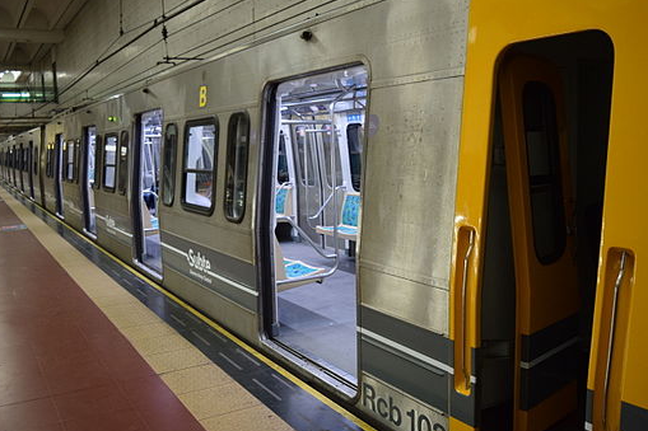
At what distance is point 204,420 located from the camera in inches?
131

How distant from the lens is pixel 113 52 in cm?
1100

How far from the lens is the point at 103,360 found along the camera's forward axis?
4.36 meters

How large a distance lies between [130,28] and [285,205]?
435 centimetres

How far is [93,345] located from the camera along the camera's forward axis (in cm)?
470

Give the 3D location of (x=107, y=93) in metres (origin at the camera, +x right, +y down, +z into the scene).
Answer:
(-4.79, -2.71, 12.51)

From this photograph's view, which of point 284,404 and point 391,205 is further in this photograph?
point 284,404

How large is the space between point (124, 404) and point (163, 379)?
0.39 metres

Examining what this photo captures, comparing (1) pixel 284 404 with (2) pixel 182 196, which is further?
(2) pixel 182 196

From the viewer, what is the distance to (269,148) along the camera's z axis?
13.6 feet

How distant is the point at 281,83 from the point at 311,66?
539 mm

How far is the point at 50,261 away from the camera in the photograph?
27.4ft

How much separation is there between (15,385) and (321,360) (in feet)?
6.99

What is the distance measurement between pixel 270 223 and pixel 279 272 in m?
0.96

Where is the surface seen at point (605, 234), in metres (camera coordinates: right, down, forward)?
(0.96, 0.06, 1.91)

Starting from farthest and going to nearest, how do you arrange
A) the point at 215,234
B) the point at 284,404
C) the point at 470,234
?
the point at 215,234, the point at 284,404, the point at 470,234

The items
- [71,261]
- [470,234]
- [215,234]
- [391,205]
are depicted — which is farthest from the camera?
[71,261]

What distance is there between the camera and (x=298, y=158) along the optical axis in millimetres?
9074

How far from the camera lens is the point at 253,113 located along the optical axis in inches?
164

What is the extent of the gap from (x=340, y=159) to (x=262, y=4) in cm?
296

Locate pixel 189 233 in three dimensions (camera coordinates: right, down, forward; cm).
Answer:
(-131, 17, 549)

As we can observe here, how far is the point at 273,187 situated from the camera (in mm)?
4237

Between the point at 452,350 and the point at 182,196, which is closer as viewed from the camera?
the point at 452,350
